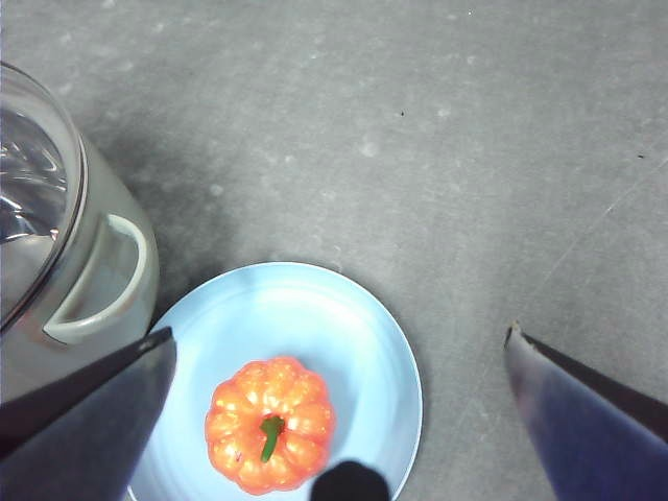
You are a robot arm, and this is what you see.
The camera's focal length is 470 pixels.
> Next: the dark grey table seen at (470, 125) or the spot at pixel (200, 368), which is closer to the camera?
spot at pixel (200, 368)
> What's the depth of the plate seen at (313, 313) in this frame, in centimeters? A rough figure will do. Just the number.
36
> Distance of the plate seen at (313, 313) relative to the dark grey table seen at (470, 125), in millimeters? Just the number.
242
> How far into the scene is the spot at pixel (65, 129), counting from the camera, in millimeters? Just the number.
275
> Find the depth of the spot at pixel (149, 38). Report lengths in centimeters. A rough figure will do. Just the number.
52
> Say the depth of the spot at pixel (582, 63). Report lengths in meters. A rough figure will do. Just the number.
0.50
